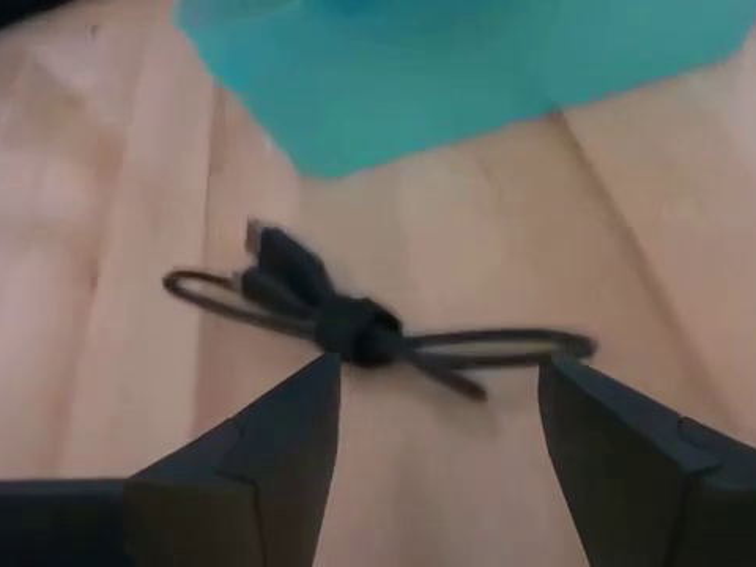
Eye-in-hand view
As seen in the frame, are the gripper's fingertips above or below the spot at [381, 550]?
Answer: above
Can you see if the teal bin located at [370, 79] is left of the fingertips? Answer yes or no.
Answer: yes
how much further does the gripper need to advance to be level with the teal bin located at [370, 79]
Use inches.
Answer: 2.9 in
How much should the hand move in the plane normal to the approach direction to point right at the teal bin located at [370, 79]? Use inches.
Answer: 0.7 in to the left, 2.4 in up
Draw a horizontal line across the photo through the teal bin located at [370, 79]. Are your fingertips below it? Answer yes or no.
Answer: yes
